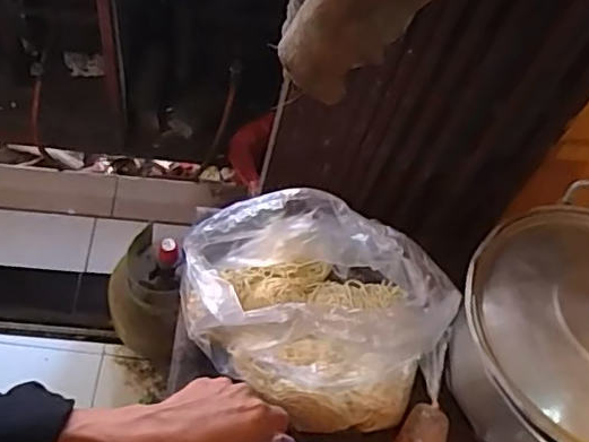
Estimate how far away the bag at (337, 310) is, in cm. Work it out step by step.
Edge pixels: (181, 310), (458, 310)
True size ~ 28.0 cm
Size in pixels = 458 - 181 = 277 px
Focal length ~ 660 px
Distance from the camera = focal length * true size / size in pixels = 660 * 28.0 / 277 = 66.7 cm
